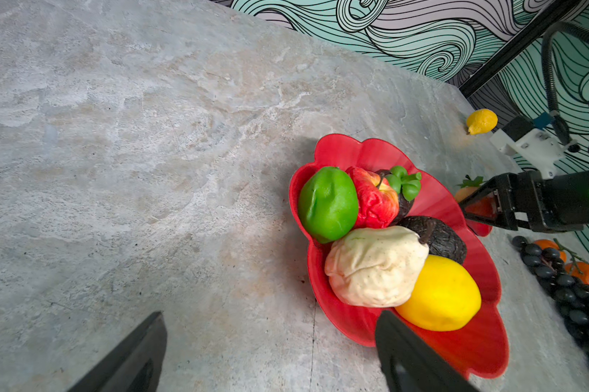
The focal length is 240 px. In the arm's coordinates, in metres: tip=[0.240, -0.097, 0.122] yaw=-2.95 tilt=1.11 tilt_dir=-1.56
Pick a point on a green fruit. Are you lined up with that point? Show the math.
Green fruit: at (327, 204)
Spot straight below the gripper: (213, 345)
Gap right in the image ≈ 0.074 m
Gap up in the image ≈ 0.093 m
Image right, in the arm's axes = (cos(yaw), sin(yaw)) = (cos(-2.95), sin(-2.95)) = (-0.982, -0.190)
Image up, in the arm's axes = (-sin(yaw), cos(yaw)) = (0.190, -0.982)
Move = gap right × image right + gap up × image up = 0.074 × (-0.982, -0.190) + 0.093 × (0.190, -0.982) = (-0.055, -0.105) m
New position = tip + move = (0.240, -0.097) + (-0.055, -0.105) = (0.185, -0.202) m
Distance to move = √((-0.055)² + (-0.105)²) = 0.119 m
Lined up (within 0.02 m)? 0.119 ≥ 0.02, so no
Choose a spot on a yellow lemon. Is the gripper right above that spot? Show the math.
Yellow lemon: at (443, 305)
Spot straight below the gripper: (213, 345)
Gap right in the image ≈ 0.192 m
Gap up in the image ≈ 0.027 m
Image right, in the arm's axes = (cos(yaw), sin(yaw)) = (cos(-2.95), sin(-2.95)) = (-0.982, -0.190)
Image up, in the arm's axes = (-sin(yaw), cos(yaw)) = (0.190, -0.982)
Move = gap right × image right + gap up × image up = 0.192 × (-0.982, -0.190) + 0.027 × (0.190, -0.982) = (-0.183, -0.063) m
New position = tip + move = (0.240, -0.097) + (-0.183, -0.063) = (0.057, -0.160) m
Distance to move = √((-0.183)² + (-0.063)²) = 0.194 m
Lined up (within 0.02 m)? 0.194 ≥ 0.02, so no
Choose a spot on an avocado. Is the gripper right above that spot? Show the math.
Avocado: at (445, 243)
Spot straight below the gripper: (213, 345)
Gap right in the image ≈ 0.227 m
Gap up in the image ≈ 0.085 m
Image right, in the arm's axes = (cos(yaw), sin(yaw)) = (cos(-2.95), sin(-2.95)) = (-0.982, -0.190)
Image up, in the arm's axes = (-sin(yaw), cos(yaw)) = (0.190, -0.982)
Move = gap right × image right + gap up × image up = 0.227 × (-0.982, -0.190) + 0.085 × (0.190, -0.982) = (-0.207, -0.127) m
New position = tip + move = (0.240, -0.097) + (-0.207, -0.127) = (0.033, -0.224) m
Distance to move = √((-0.207)² + (-0.127)²) = 0.243 m
Lined up (within 0.02 m)? 0.243 ≥ 0.02, so no
